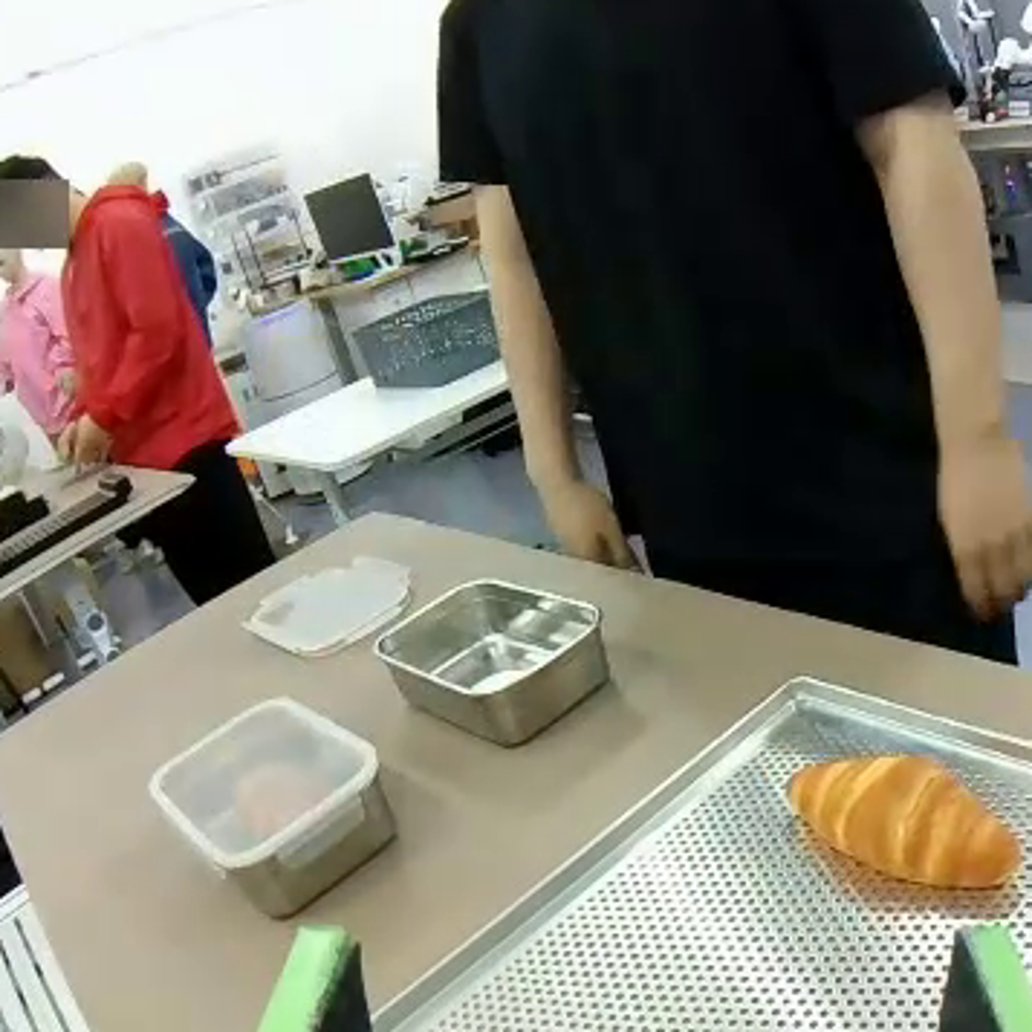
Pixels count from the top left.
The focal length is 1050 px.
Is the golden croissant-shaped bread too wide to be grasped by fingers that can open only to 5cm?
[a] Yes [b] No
a
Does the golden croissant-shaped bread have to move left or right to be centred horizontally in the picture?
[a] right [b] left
b
